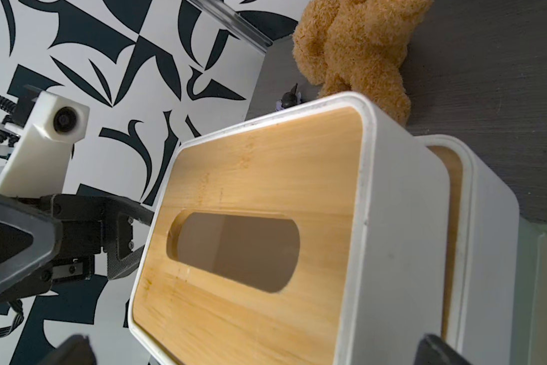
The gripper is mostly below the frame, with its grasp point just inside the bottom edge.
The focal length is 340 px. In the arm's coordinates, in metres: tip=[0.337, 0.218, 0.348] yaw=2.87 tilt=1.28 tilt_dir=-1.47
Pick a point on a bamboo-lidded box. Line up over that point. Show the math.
Bamboo-lidded box: at (287, 302)
Going straight down, the gripper lands at: (318, 359)
Offset right in the image: about -0.013 m
Offset up in the image: about 0.019 m
Image right, in the arm's axes = (cos(yaw), sin(yaw)) = (cos(2.87), sin(2.87)) = (-0.963, 0.268)
Image up, in the arm's axes = (-sin(yaw), cos(yaw)) = (-0.268, -0.963)
Move = offset right * image right + offset up * image up = -0.013 * (-0.963, 0.268) + 0.019 * (-0.268, -0.963) = (0.007, -0.022) m
Goal = tip + move = (0.337, 0.218) + (0.007, -0.022) = (0.344, 0.196) m
Length of the move = sqrt(0.007^2 + (-0.022)^2) = 0.023 m
Lined up to begin with (within 0.02 m)? 0.023 >= 0.02, so no
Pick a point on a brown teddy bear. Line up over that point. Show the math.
Brown teddy bear: at (367, 54)
Going straight down, the gripper lands at: (318, 359)
Offset right in the image: about -0.054 m (measured in the arm's xy plane; from this camera angle, the point appears right of the landing spot)
Offset up in the image: about 0.376 m
Image right, in the arm's axes = (cos(yaw), sin(yaw)) = (cos(2.87), sin(2.87)) = (-0.963, 0.268)
Image up, in the arm's axes = (-sin(yaw), cos(yaw)) = (-0.268, -0.963)
Move = offset right * image right + offset up * image up = -0.054 * (-0.963, 0.268) + 0.376 * (-0.268, -0.963) = (-0.049, -0.377) m
Goal = tip + move = (0.337, 0.218) + (-0.049, -0.377) = (0.288, -0.159) m
Length of the move = sqrt((-0.049)^2 + (-0.377)^2) = 0.380 m
Lined up to begin with (within 0.02 m)? 0.380 >= 0.02, so no
